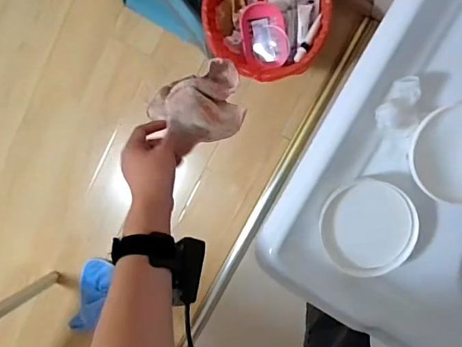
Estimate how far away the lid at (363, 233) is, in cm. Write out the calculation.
Opposite edges: (319, 227), (419, 227)
Physical size ≈ 10.9 cm
Size in pixels = 419 - 319 = 100 px
Focal length ≈ 420 px
Depth = focal length * physical size / size in pixels = 420 * 10.9 / 100 = 45.8 cm
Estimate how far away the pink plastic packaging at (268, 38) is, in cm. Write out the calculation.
Opposite edges: (266, 0), (267, 66)
Physical size ≈ 16.2 cm
Size in pixels = sqrt((267 - 266)^2 + (66 - 0)^2) = 66 px
Depth = focal length * physical size / size in pixels = 420 * 16.2 / 66 = 103.1 cm
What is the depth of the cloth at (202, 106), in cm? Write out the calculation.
Opposite edges: (147, 110), (244, 110)
Physical size ≈ 12.9 cm
Size in pixels = 244 - 147 = 97 px
Depth = focal length * physical size / size in pixels = 420 * 12.9 / 97 = 55.9 cm
